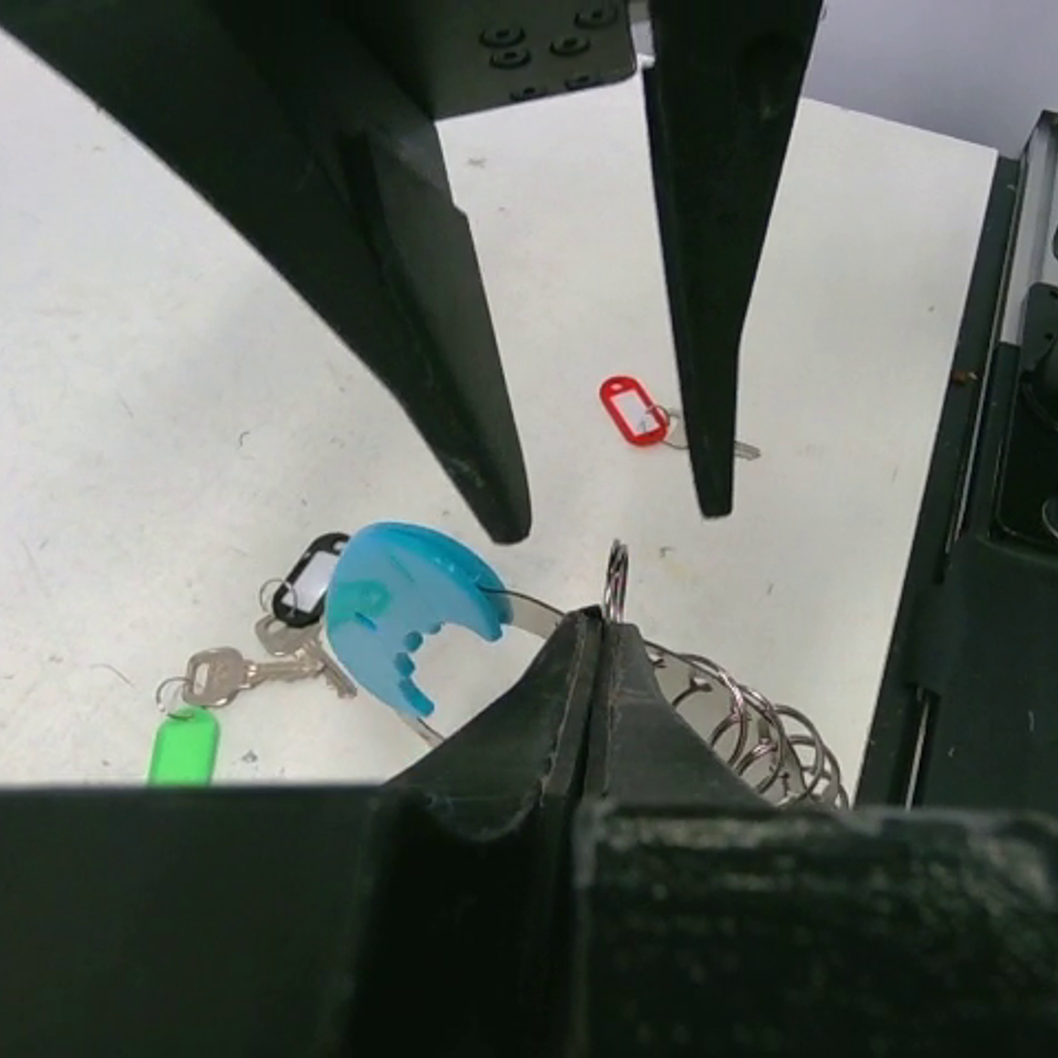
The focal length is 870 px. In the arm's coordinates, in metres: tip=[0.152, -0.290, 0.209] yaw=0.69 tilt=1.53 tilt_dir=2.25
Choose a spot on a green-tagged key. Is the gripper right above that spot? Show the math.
Green-tagged key: pixel (188, 737)
Where the gripper would land: (574, 915)
Error right in the picture ≈ -0.150 m
Error up in the picture ≈ 0.058 m
Picture right, in the arm's axes = (cos(yaw), sin(yaw)) = (cos(0.69), sin(0.69)) = (0.771, 0.637)
Picture up, in the arm's axes = (-sin(yaw), cos(yaw)) = (-0.637, 0.771)
Move = error right × picture right + error up × picture up = -0.150 × (0.771, 0.637) + 0.058 × (-0.637, 0.771) = (-0.153, -0.051) m
Target = tip + move = (0.152, -0.290) + (-0.153, -0.051) = (-0.001, -0.341) m
Length of the move = √((-0.153)² + (-0.051)²) = 0.161 m
Lined up (within 0.02 m)? 0.161 ≥ 0.02, so no
